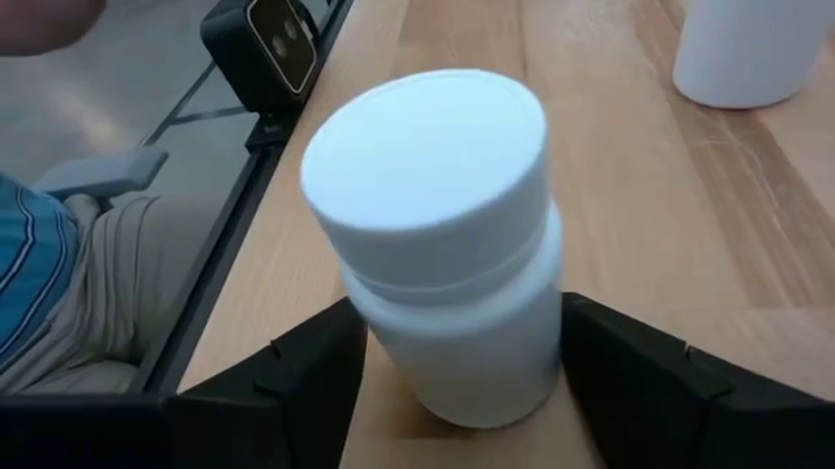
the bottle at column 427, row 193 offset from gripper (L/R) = Left by 0.009 meters
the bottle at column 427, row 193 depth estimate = 0.053 meters
